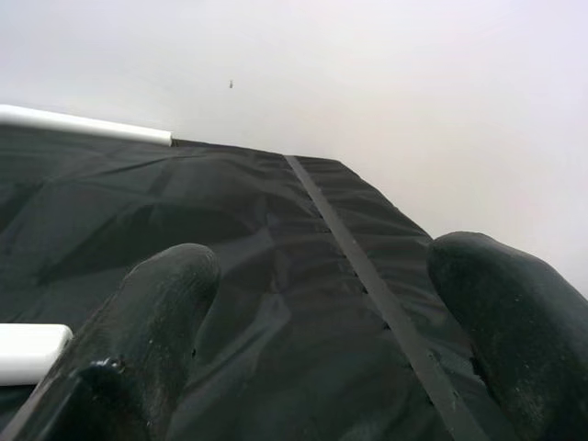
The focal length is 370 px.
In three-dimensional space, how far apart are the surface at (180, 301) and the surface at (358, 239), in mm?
Approx. 321 mm
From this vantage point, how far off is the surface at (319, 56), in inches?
Approx. 24.9 in
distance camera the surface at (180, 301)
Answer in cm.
Approx. 7.2 cm
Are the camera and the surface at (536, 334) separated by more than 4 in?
No
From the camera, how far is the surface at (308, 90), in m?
Approx. 0.651 m
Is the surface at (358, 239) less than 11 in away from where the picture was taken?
No
